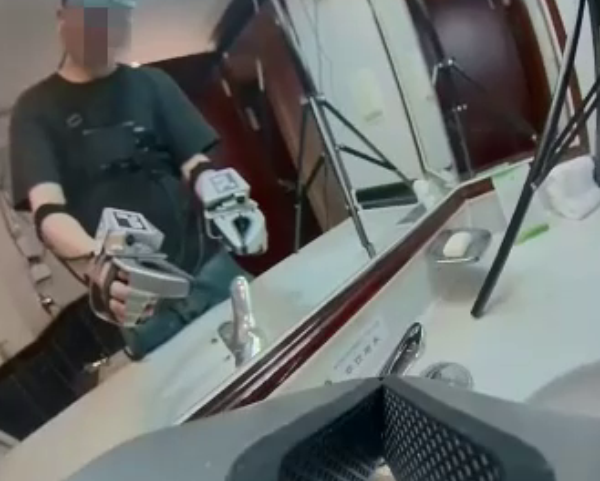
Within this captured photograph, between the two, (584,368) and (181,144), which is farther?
(181,144)

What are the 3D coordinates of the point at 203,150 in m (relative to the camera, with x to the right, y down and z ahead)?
(-0.279, -0.249, 0.774)

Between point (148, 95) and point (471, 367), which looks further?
point (148, 95)

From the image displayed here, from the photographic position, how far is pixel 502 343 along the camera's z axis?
0.264m

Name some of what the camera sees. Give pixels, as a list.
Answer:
- lever (403, 348)

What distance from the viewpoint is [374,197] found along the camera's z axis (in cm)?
100.9

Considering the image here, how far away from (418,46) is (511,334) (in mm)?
798

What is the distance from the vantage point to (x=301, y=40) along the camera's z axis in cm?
94.1

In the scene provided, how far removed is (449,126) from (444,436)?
85.5 cm

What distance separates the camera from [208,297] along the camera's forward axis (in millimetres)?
774

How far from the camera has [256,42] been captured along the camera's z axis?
1.526m

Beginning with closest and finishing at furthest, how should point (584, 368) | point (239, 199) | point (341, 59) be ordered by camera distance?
point (584, 368)
point (239, 199)
point (341, 59)

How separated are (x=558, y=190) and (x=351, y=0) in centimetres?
87.6

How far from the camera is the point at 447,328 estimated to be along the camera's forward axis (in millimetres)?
336

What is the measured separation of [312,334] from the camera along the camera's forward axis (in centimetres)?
27.0

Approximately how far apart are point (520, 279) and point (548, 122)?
0.807 feet

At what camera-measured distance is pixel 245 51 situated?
1601 mm

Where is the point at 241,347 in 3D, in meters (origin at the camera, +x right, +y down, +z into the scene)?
(-0.079, 0.137, 0.354)
